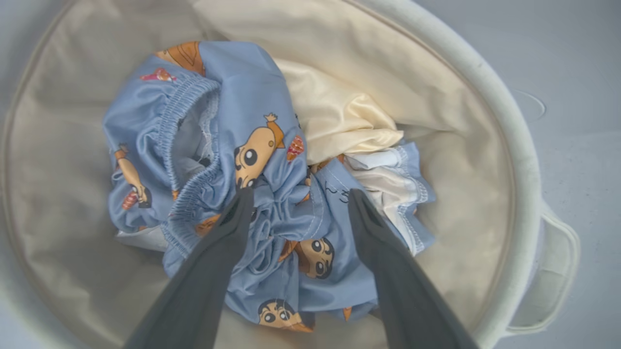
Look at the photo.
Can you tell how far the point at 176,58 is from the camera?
152 mm
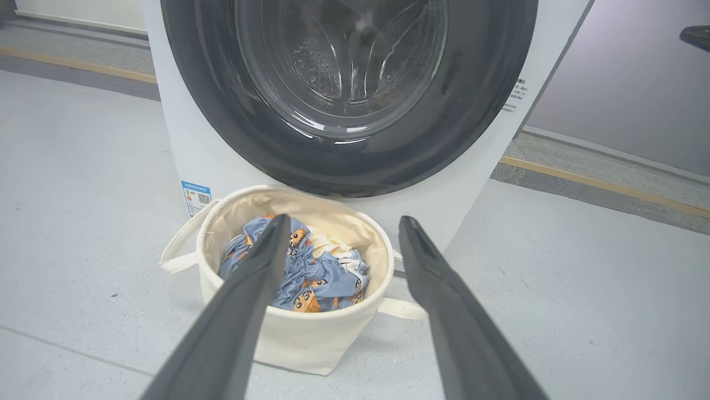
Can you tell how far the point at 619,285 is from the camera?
780 mm
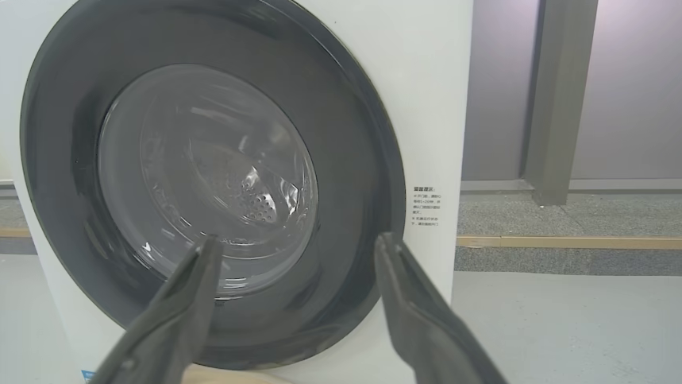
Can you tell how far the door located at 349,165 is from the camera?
413 mm
